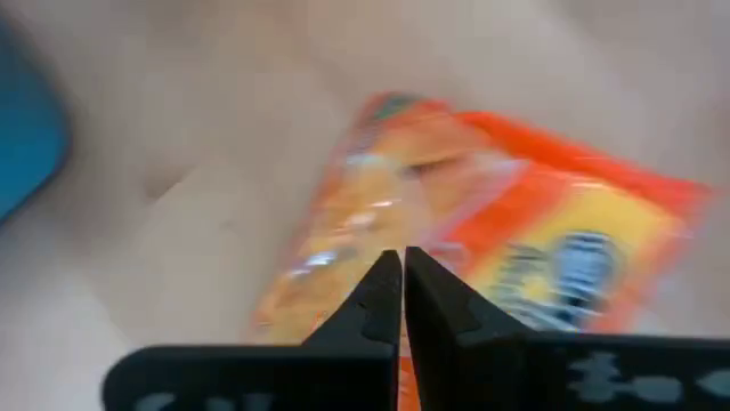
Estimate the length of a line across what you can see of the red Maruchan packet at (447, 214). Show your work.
Real size: about 15.3 cm
Edge pixels: (308, 219), (702, 205)
Size in pixels = sqrt((702 - 308)^2 + (219 - 205)^2) = 394 px
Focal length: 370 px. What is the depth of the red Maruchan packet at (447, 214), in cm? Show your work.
Depth = focal length * real size / size in pixels = 370 * 15.3 / 394 = 14.4 cm
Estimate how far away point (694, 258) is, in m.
0.139
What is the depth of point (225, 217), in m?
0.165
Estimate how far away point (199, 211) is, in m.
0.167
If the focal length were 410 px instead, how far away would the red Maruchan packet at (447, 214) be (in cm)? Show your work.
Depth = focal length * real size / size in pixels = 410 * 15.3 / 394 = 15.9 cm
